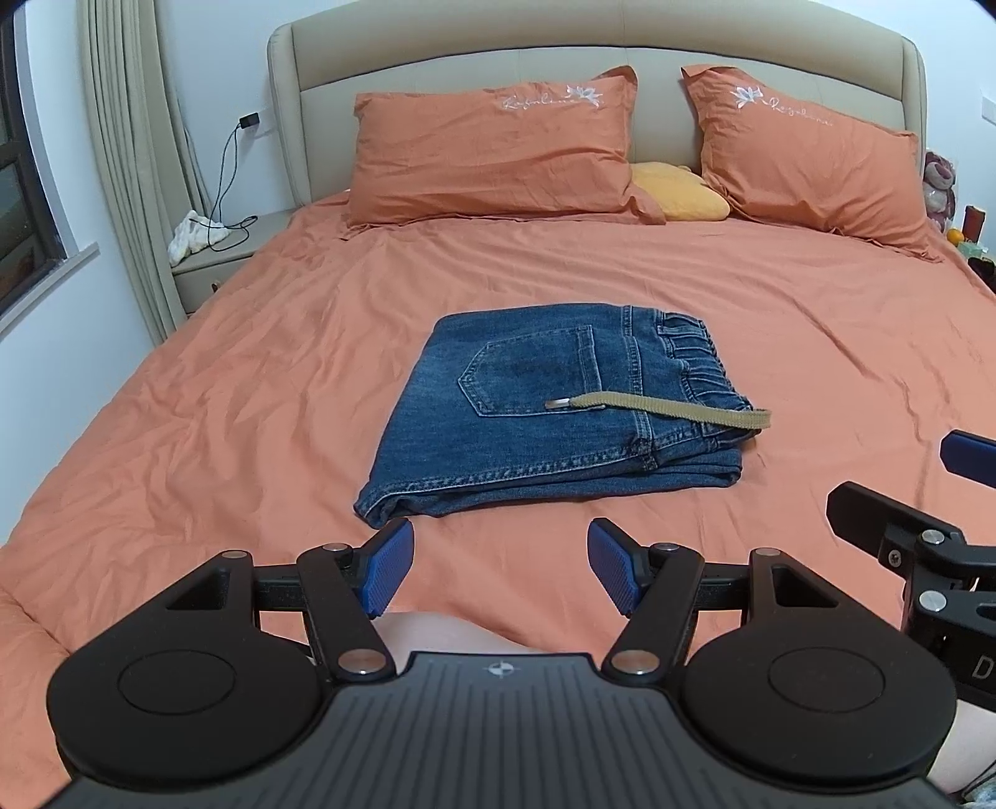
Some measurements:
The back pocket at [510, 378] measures 12.4 cm across.
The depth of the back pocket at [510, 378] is 41.8 cm.
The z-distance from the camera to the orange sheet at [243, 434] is 44.5 cm.
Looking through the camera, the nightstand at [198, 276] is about 109.4 cm away.
